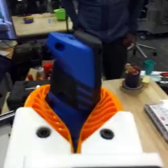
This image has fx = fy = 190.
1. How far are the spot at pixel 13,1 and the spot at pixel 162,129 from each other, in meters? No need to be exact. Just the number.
3.26
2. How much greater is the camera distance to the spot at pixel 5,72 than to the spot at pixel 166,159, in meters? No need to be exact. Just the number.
0.35
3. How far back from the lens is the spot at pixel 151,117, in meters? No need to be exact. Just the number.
0.82
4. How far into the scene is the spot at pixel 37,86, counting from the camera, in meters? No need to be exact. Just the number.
0.93
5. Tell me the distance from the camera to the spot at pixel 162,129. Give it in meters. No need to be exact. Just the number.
0.74
